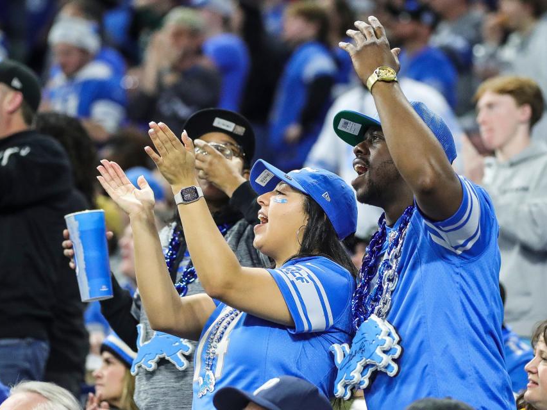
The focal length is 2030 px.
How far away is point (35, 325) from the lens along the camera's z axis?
444 inches

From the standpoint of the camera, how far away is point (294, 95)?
794 inches

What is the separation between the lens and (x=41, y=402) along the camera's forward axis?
8.65 m

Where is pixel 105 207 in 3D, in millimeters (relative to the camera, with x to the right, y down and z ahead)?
(-1296, 17, 15663)

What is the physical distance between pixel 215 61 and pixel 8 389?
10.7 m

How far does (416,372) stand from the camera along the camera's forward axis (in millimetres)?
6763

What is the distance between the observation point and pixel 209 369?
754 cm

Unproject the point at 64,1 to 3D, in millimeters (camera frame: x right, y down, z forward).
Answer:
(-2693, -2623, 26154)

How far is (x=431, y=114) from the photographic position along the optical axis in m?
7.27

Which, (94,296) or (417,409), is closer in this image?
(417,409)

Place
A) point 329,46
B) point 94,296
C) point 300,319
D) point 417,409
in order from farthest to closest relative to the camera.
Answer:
point 329,46 → point 94,296 → point 300,319 → point 417,409

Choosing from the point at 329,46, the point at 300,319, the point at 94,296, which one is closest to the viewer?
the point at 300,319

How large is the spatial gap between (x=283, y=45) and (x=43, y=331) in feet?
35.1

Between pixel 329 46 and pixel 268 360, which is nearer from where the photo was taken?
pixel 268 360

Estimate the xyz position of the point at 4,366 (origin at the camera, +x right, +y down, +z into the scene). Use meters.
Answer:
(-1.46, 0.87, 11.02)

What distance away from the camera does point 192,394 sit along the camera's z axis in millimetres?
8455

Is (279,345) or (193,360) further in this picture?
(193,360)

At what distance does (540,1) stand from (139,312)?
9.22 meters

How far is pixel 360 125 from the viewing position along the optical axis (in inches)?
305

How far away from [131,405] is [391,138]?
4.55 meters

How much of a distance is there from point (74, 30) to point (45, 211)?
7505 mm

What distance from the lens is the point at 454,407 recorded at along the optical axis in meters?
5.84

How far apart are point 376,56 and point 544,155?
5.52 meters
